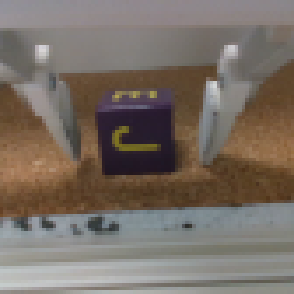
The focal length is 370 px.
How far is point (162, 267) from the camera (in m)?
0.124
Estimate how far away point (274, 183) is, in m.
0.147
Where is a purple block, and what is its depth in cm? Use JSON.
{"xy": [134, 127], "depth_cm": 15.8}
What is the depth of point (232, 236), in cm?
13.3
